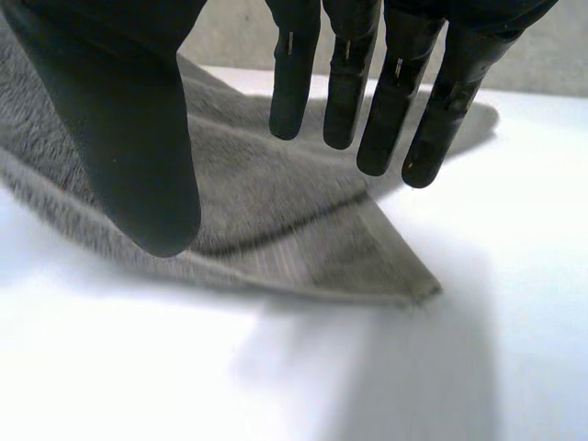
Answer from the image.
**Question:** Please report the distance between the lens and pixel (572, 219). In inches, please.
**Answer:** about 12.9 inches

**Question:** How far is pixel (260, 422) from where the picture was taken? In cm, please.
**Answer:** about 22.2 centimeters

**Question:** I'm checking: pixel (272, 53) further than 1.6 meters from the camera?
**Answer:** nope

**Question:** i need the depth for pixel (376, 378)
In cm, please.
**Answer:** about 23.4 centimeters

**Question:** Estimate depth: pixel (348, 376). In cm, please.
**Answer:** about 23.7 centimeters

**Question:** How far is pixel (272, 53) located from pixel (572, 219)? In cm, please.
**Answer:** about 60.4 centimeters

